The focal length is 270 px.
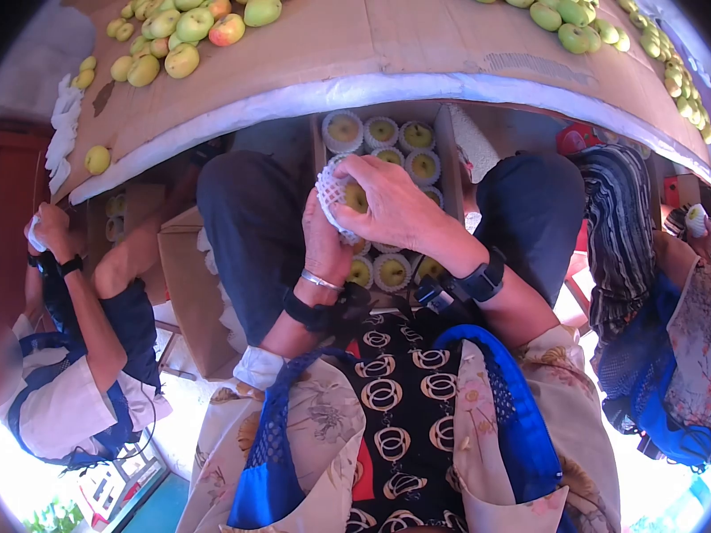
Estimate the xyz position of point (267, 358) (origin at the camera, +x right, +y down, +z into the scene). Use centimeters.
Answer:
(-9.9, 10.3, 28.4)

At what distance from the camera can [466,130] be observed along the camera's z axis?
0.67 meters

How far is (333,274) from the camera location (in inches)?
11.48

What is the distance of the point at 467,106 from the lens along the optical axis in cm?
68.0

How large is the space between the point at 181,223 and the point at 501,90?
2.351ft

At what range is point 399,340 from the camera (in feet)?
1.08

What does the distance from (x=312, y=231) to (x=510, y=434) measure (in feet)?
0.86

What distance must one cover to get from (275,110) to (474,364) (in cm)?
39.9

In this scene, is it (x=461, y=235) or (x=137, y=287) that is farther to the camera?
(x=137, y=287)

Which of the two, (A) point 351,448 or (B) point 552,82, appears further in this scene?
(B) point 552,82

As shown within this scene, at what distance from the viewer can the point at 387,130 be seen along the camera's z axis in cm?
53.2

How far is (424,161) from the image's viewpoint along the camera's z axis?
539 mm

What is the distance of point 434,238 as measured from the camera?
0.800 ft

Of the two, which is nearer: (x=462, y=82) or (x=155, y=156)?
(x=462, y=82)

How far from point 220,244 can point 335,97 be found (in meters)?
0.24

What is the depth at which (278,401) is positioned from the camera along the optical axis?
7.68 inches

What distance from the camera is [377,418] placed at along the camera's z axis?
217 mm

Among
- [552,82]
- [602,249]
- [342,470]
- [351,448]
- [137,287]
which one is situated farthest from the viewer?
[137,287]

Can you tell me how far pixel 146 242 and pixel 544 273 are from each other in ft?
2.50

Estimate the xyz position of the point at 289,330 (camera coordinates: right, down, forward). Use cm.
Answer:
(-7.3, 7.1, 29.0)

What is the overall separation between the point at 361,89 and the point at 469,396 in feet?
1.23

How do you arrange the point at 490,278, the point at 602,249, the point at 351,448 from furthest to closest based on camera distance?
the point at 602,249, the point at 490,278, the point at 351,448

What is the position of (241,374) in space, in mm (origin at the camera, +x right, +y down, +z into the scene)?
(-136, 127, 286)
